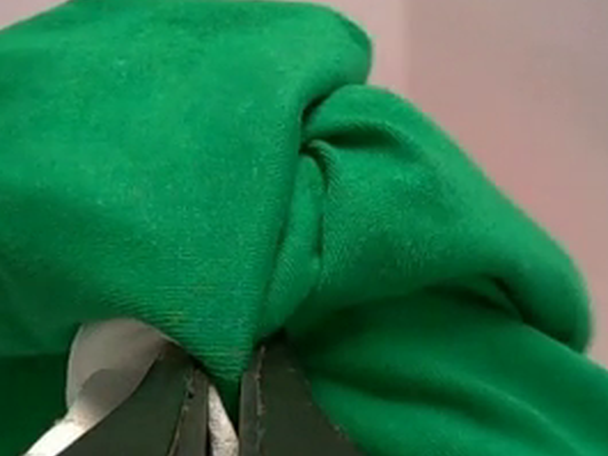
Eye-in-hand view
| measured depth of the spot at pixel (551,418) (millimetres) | 144 |
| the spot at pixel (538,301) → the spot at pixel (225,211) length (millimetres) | 56 |
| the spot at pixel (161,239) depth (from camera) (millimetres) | 118 |
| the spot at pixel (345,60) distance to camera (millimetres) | 151 |
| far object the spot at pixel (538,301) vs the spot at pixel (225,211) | spot at pixel (538,301) |
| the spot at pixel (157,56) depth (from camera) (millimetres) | 140 |
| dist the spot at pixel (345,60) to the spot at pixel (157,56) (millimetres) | 32 |
